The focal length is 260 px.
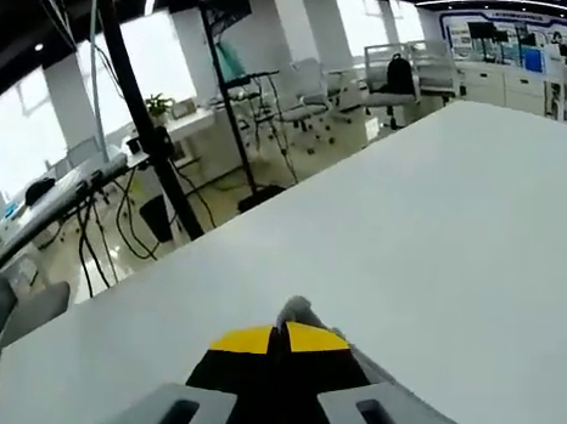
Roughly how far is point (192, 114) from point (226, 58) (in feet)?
3.222

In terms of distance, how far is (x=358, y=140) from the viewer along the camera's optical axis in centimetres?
265.6

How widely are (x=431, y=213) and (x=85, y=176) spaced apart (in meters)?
0.409

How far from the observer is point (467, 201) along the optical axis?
0.231 m

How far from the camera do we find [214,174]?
2.838m

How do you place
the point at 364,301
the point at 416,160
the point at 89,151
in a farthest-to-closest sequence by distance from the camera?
the point at 89,151, the point at 416,160, the point at 364,301

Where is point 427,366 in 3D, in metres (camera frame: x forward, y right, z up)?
(0.116, 0.088, -0.093)

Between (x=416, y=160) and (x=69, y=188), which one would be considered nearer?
(x=69, y=188)

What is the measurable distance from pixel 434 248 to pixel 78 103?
4.599 metres

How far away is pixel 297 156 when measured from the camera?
2644mm

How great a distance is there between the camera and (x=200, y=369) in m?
0.069

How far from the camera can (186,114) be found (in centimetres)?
231.2

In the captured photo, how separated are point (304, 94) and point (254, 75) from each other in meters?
1.743

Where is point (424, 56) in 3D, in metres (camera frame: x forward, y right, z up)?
(1.833, 1.349, 1.458)

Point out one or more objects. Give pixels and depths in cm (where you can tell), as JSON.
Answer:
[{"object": "towel", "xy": [295, 311]}, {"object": "tripod stand", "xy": [142, 108], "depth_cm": 39.6}, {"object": "white table", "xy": [453, 230], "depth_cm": 20.5}]

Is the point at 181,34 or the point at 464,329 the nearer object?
the point at 464,329

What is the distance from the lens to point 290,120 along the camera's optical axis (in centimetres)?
252.8

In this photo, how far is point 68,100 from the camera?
2.704 m
